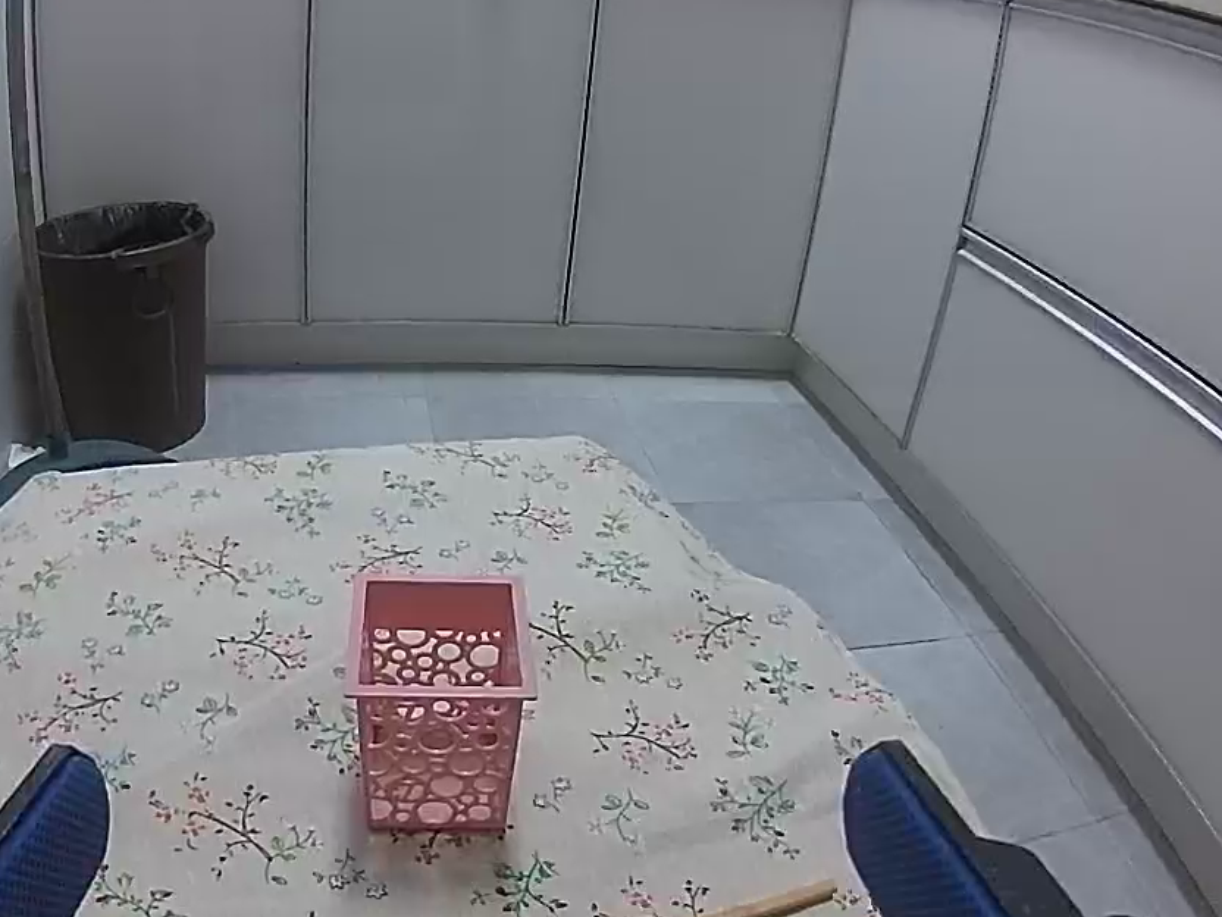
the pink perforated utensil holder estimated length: 12.3 cm
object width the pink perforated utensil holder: 6.9 cm
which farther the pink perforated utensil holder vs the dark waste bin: the dark waste bin
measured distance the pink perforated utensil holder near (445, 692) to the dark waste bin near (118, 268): 85.2 cm
